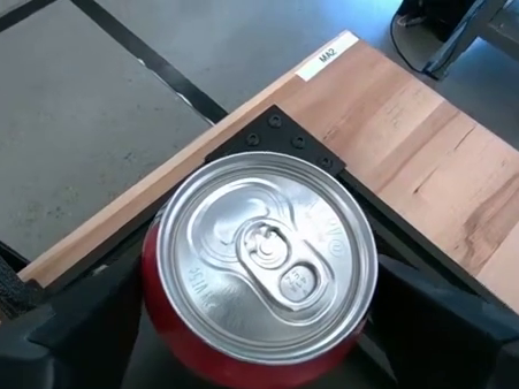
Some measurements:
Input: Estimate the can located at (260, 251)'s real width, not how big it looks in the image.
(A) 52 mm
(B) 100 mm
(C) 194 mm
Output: A
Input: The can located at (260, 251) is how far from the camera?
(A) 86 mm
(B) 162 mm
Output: A
